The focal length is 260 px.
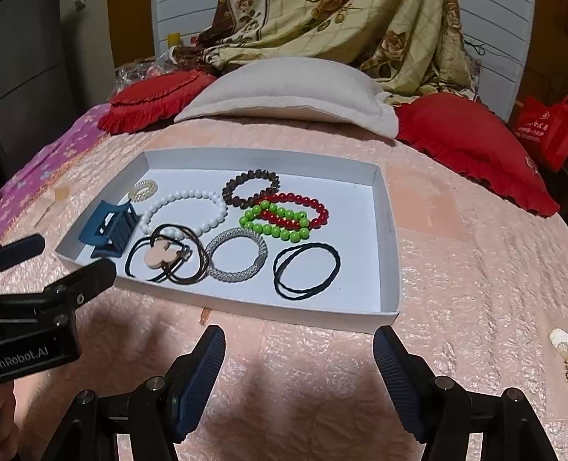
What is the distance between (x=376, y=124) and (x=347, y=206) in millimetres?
195

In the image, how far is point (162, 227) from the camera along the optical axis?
252 millimetres

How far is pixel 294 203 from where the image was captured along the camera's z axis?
292 millimetres

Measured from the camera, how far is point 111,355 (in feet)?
0.534

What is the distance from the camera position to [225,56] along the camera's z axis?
787mm

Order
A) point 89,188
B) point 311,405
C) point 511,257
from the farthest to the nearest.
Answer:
point 89,188, point 511,257, point 311,405

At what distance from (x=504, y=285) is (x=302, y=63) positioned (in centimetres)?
51.3

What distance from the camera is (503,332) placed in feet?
0.554

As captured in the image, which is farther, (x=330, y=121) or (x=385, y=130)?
(x=330, y=121)

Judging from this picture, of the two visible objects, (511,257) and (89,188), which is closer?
(511,257)

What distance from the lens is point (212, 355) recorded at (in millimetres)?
89

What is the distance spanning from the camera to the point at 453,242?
0.251m

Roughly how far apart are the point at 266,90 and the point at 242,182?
0.758 ft

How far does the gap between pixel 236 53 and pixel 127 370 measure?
982mm

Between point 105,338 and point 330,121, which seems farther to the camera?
point 330,121

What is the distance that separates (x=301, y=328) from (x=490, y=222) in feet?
0.995

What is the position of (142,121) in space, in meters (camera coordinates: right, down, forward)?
(-0.307, -0.246, 0.482)

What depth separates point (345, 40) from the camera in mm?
686

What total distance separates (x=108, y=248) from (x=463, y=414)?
0.303 meters

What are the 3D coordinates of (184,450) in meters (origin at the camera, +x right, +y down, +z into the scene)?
(-0.068, 0.139, 0.117)

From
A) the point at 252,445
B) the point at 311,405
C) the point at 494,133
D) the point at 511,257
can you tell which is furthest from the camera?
the point at 494,133

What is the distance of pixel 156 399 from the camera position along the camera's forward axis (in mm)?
60

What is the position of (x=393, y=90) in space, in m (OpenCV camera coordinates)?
(0.400, -0.542, 0.831)
